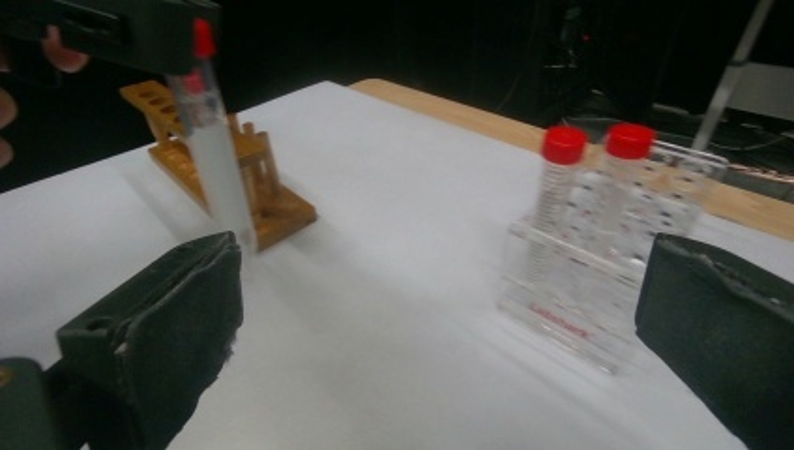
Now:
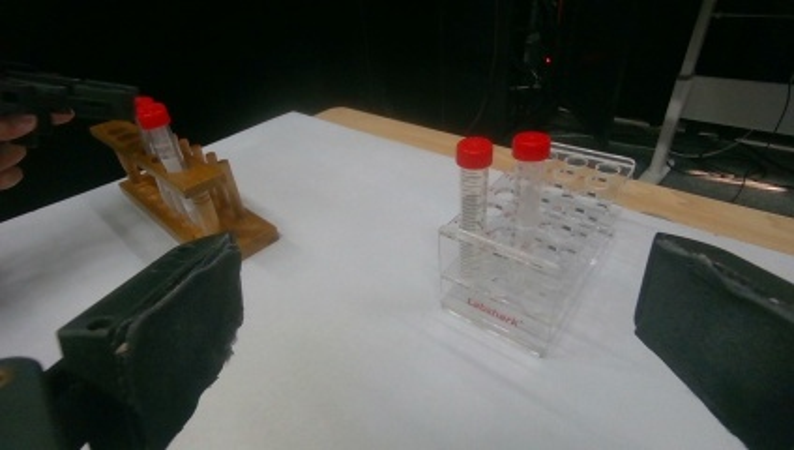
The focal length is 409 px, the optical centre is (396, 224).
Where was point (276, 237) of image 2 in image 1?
[314, 218]
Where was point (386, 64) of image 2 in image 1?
[417, 35]
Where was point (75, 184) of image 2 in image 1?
[100, 145]
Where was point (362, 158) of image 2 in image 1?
[402, 136]
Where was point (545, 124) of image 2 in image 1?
[577, 106]
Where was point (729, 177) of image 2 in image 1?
[771, 173]
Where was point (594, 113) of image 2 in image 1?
[632, 97]
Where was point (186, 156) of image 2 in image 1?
[223, 126]
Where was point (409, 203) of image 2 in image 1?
[455, 189]
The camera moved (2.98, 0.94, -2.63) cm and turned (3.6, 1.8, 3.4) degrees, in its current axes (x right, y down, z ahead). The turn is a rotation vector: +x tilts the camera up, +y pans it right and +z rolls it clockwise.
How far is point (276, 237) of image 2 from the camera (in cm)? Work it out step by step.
Same point in image 1: (314, 218)
Lens distortion: small
Corrected for the turn = (314, 218) rotated by (-3.6, -1.8, -3.4) degrees = (301, 249)
Parallax in x = 301 − 276 = 25 px
Pixels from centre = 301 − 396 = -95 px
Depth = (focal length × move right − pixels from centre × move ahead) / parallax = (409 × 2.98 − (-95) × (-2.63)) / 25 = (1218.82 − 249.85) / 25 = 968.97 / 25 = 38.8 cm
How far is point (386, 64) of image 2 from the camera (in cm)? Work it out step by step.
Same point in image 1: (417, 35)
Lens distortion: small
Corrected for the turn = (417, 35) rotated by (-3.6, -1.8, -3.4) degrees = (394, 65)
Parallax in x = 394 − 386 = 8 px, too small to triangulate
Depth ≈ 167.1 cm
